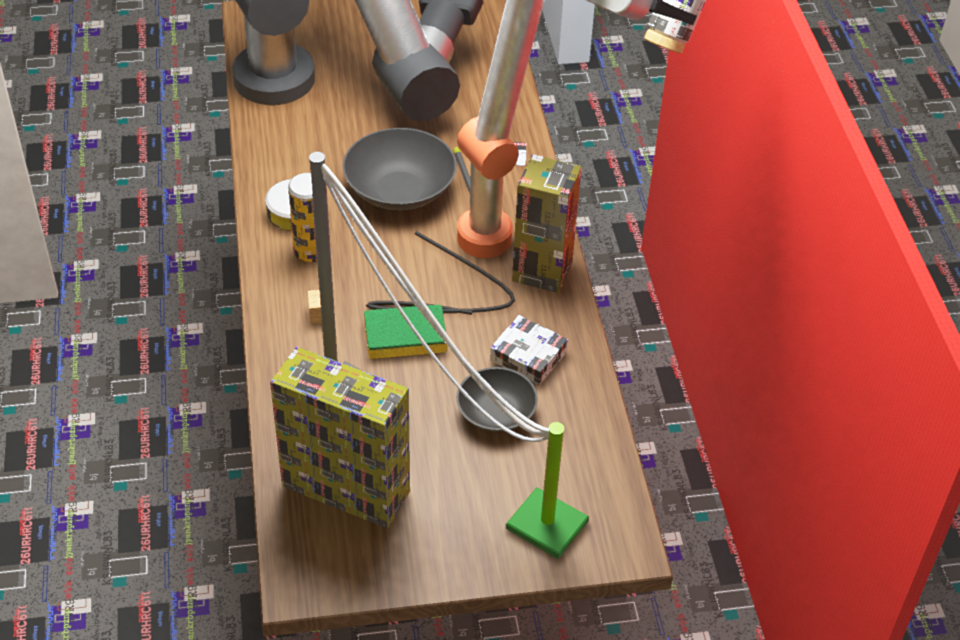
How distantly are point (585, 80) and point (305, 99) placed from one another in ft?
4.365

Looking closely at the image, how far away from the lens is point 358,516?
6.445 feet

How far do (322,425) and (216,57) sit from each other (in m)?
2.089

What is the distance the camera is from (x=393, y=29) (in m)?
2.373

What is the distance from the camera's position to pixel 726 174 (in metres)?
2.650

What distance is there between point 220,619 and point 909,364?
4.339 feet

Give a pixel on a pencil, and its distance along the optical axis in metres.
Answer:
[462, 167], 2.410 metres

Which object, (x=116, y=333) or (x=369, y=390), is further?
(x=116, y=333)

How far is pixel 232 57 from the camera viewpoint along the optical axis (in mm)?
2599

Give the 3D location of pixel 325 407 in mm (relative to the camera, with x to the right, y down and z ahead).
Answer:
(-183, 103, 1830)

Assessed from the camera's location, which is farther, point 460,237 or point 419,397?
point 460,237

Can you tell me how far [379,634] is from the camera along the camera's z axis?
2672 millimetres

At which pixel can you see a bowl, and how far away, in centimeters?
(399, 168), 241.2 centimeters

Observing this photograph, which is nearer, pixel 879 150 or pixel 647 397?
pixel 647 397

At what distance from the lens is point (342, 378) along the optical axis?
72.84 inches

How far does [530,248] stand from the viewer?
7.208ft

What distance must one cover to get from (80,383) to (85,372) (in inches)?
1.15

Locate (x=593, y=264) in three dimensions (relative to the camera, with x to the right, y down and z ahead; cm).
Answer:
(24.2, -11.8, 330.0)

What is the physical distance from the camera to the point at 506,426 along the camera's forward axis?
206.4 cm
